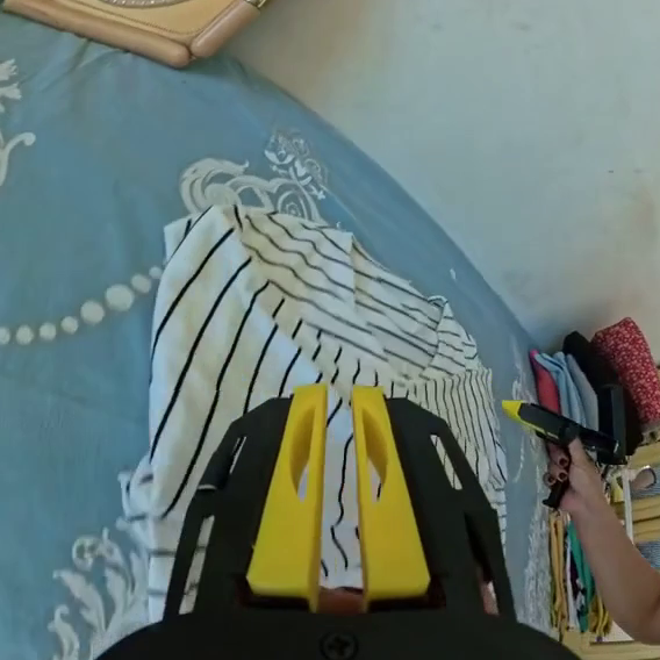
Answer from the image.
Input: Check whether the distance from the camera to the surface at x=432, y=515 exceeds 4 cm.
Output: yes
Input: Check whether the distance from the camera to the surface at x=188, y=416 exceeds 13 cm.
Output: yes
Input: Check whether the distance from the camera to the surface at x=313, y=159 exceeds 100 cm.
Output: no
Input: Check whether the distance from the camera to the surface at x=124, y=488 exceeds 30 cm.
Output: no
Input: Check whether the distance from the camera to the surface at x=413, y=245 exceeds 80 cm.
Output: no
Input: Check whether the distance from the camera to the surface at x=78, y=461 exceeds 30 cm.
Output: no
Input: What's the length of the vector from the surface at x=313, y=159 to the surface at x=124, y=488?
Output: 46.8 cm
